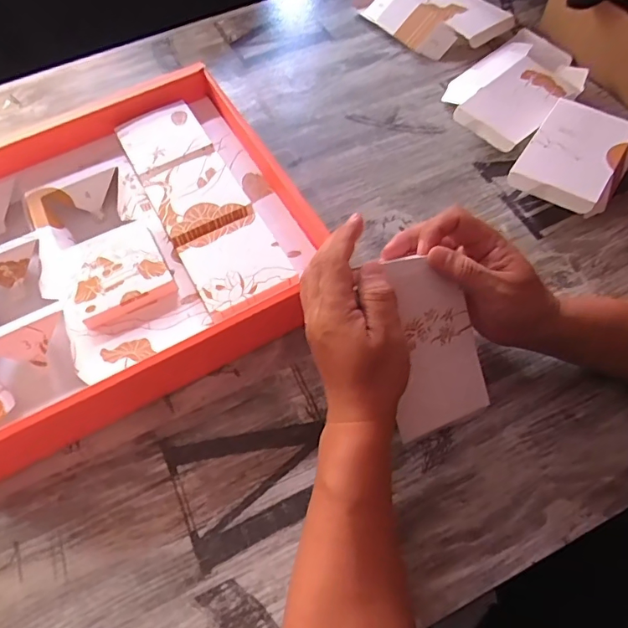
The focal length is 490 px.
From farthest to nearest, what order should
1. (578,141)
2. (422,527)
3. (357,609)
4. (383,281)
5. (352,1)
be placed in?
(352,1), (578,141), (422,527), (383,281), (357,609)

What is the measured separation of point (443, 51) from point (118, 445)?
0.63 metres

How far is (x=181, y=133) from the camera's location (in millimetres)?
535

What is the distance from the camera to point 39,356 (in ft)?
1.51

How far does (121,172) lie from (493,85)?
0.46 meters

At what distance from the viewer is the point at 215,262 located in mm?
449

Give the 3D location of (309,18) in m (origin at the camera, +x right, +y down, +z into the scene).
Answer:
(-0.007, -0.435, 0.726)

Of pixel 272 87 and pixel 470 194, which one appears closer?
pixel 470 194

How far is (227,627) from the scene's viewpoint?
14.20 inches

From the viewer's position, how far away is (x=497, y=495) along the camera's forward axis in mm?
397

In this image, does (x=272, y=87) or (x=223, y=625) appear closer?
(x=223, y=625)

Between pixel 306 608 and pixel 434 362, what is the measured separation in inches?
7.88

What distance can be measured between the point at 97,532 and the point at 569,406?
0.41m

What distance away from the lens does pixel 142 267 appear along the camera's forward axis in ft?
1.49

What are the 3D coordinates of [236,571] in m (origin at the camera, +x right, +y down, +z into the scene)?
(-0.059, 0.198, 0.378)

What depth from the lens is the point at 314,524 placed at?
0.33 metres

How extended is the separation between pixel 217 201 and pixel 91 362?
0.19 meters

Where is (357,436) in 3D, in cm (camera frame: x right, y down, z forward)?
(3.0, 8.3, 33.5)

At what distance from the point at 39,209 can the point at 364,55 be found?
462 millimetres

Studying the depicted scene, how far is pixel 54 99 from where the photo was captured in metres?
0.67

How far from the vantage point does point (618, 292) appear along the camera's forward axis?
1.595 feet

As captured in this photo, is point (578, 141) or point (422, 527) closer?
point (422, 527)

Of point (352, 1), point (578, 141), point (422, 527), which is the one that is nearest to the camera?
point (422, 527)
